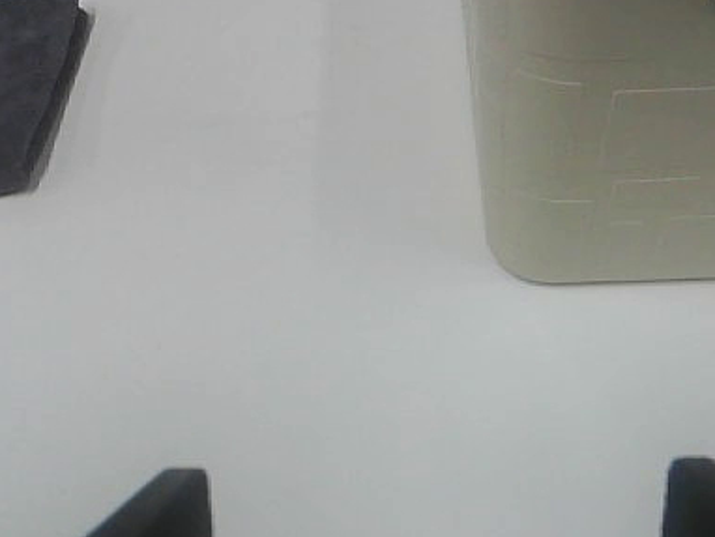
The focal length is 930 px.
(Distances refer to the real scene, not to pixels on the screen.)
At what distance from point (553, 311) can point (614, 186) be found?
0.08 meters

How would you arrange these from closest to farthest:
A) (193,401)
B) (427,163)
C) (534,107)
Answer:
1. (534,107)
2. (193,401)
3. (427,163)

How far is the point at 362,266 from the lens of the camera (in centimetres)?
47.7

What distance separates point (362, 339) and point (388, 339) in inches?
0.49

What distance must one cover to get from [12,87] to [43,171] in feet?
0.21

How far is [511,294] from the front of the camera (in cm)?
45.9

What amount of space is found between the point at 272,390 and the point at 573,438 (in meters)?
0.14

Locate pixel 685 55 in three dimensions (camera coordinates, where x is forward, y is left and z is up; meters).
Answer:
(0.337, -0.120, 0.078)

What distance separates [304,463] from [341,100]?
0.24 metres

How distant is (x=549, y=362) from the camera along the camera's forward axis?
43.2 centimetres

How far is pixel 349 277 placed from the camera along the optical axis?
1.548 feet

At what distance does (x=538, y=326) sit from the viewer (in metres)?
0.45

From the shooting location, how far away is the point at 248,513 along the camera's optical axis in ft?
1.28

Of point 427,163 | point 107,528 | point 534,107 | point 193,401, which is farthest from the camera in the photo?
point 427,163

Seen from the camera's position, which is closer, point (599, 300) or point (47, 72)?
point (599, 300)

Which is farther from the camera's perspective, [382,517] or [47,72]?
[47,72]

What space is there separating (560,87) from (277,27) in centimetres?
30.2

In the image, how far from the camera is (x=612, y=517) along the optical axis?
379 millimetres

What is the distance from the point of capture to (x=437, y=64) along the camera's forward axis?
1.911 ft

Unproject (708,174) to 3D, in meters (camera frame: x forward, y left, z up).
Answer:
(0.389, -0.149, 0.040)

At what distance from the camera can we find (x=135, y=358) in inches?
17.55

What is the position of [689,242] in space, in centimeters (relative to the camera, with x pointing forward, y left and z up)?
(42.9, -15.5, 1.2)

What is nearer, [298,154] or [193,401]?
[193,401]
